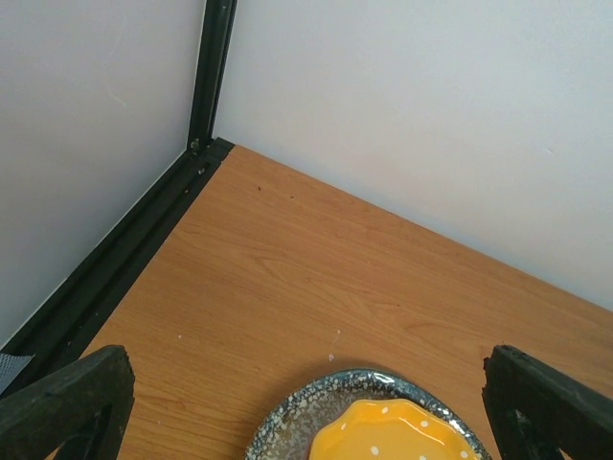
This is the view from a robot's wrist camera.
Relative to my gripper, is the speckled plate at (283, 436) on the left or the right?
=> left
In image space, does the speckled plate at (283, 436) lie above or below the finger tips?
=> below
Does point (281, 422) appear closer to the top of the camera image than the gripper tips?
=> no
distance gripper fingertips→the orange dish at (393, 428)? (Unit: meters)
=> 0.300
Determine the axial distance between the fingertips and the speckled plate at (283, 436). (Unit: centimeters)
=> 14.9
